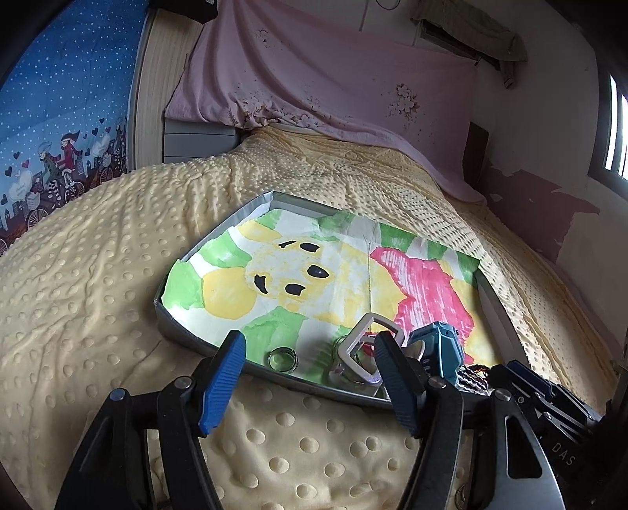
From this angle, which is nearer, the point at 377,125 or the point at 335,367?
the point at 335,367

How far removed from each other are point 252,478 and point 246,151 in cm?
78.3

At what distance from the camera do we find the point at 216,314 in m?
0.18

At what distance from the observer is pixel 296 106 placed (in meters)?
0.97

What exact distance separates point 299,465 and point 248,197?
0.34 meters

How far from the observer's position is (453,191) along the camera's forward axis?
1042mm

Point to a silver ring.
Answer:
(283,359)

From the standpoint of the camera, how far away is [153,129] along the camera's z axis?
851 mm

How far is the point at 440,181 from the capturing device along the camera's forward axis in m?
1.01

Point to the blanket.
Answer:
(98, 275)

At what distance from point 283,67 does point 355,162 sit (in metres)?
0.76

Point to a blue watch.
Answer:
(440, 349)

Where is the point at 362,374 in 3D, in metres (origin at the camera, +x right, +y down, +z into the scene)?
(0.031, 0.060, 0.133)

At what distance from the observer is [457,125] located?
109.6 cm

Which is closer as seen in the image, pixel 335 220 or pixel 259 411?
pixel 259 411

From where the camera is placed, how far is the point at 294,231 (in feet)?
1.01

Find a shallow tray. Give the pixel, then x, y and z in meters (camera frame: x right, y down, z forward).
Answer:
(179,326), at (-0.079, 0.032, 0.129)

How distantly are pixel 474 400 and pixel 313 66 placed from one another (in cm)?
152.6

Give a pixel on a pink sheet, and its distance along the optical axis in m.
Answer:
[314, 79], 1.006 m

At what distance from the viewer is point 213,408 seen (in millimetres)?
67

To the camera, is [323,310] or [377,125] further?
[377,125]

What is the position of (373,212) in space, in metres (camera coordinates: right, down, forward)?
(0.128, -0.124, 0.467)

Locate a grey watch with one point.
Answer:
(373, 341)
